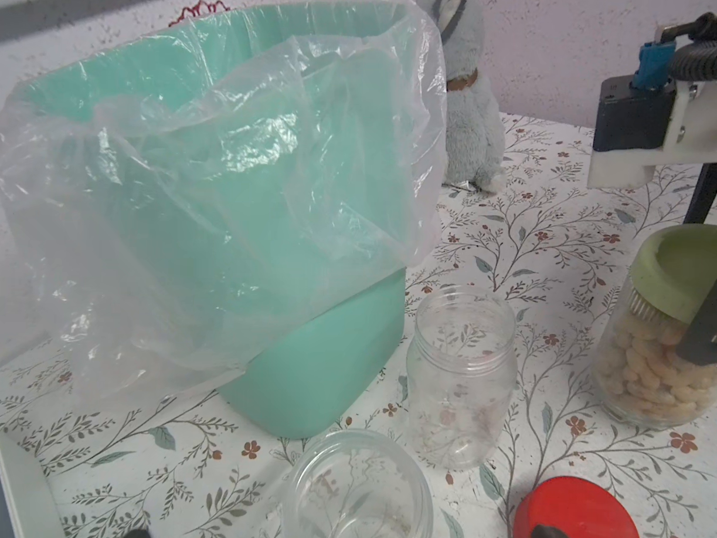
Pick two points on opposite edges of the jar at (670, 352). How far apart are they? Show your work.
True size ≈ 13.2 cm
Edge pixels: (665, 228), (673, 426)
Apparent size = √((673 - 665)² + (426 - 228)²) = 198 px
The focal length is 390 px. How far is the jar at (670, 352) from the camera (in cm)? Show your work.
Distance from the camera = focal length × true size / apparent size = 390 × 13.2 / 198 = 26.0 cm
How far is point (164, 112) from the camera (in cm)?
13.8
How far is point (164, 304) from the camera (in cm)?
18.7
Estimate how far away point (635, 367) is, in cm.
27.4
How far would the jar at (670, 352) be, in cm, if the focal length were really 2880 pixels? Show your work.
Distance from the camera = focal length × true size / apparent size = 2880 × 13.2 / 198 = 192.0 cm
